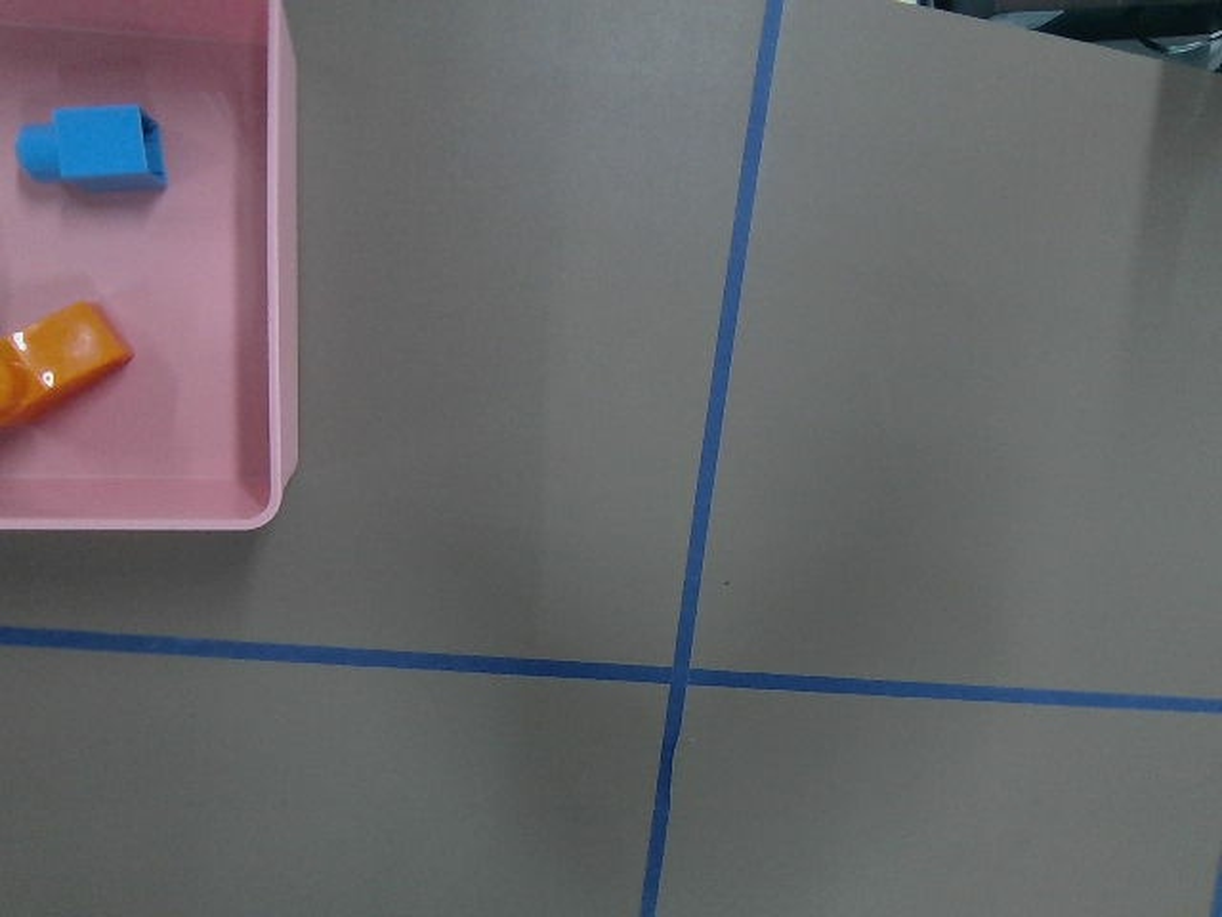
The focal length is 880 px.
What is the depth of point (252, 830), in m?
0.476
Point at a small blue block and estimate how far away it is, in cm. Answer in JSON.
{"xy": [104, 148], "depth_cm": 40.7}
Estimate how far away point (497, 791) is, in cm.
50.0
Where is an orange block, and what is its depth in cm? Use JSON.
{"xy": [65, 352], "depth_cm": 41.6}
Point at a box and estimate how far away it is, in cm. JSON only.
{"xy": [184, 440], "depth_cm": 45.3}
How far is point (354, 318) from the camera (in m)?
0.464
